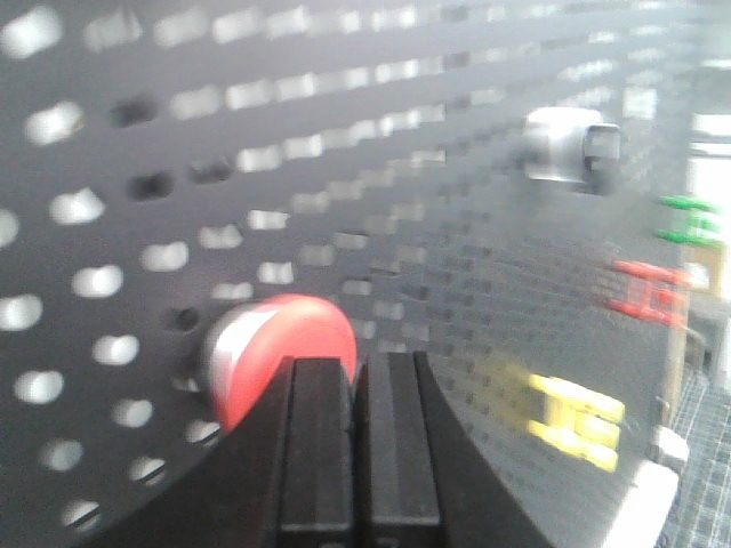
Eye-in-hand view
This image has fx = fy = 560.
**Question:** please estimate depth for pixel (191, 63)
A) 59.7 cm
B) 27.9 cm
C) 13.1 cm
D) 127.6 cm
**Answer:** C

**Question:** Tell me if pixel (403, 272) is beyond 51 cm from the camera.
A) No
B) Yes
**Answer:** A

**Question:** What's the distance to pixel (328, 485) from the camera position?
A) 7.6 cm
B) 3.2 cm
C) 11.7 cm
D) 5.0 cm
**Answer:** A

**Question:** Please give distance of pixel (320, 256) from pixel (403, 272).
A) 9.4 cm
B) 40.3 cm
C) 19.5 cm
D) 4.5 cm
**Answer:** D

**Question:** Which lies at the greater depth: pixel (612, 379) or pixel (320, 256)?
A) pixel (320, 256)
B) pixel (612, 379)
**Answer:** B

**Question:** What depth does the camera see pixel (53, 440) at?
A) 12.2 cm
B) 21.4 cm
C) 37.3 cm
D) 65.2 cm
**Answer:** A

